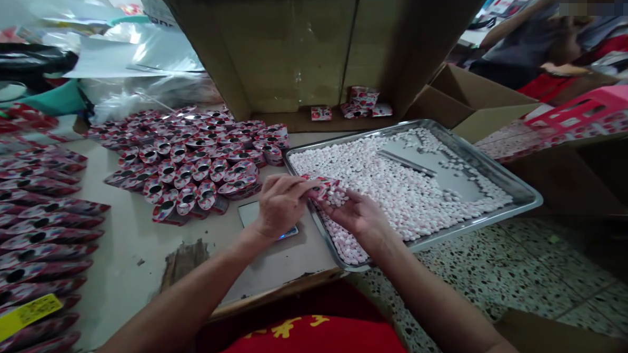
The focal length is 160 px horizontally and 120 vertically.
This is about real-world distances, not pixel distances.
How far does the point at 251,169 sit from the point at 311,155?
171 millimetres

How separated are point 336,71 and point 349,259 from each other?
64.8 cm

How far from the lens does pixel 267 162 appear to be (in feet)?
1.50

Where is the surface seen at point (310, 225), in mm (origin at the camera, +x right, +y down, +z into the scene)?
(-9, 150, 371)

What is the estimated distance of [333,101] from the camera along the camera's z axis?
58.8 cm

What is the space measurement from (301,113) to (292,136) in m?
0.15

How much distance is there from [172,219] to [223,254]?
18.0 centimetres

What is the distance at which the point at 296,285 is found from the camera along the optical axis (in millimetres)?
294

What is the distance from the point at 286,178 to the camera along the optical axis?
10.06 inches

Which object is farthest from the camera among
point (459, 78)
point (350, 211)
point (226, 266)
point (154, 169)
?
point (459, 78)

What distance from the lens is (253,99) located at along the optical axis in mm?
556

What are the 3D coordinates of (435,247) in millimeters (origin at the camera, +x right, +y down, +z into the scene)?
(790, 617, 1066)

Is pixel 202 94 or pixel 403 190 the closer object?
pixel 403 190

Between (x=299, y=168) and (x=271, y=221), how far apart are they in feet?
0.76

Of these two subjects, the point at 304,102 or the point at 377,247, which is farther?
the point at 304,102

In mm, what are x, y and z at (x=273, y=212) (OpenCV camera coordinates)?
(-63, 74, 251)

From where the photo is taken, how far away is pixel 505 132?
179.5cm

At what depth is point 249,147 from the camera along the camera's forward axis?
0.48 meters

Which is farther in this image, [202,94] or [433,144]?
[202,94]

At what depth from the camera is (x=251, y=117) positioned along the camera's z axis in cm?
59.7

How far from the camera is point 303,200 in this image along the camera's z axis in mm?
295

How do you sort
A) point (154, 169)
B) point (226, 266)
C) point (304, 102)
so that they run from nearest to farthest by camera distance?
point (226, 266)
point (154, 169)
point (304, 102)

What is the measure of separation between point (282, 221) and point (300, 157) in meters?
0.27
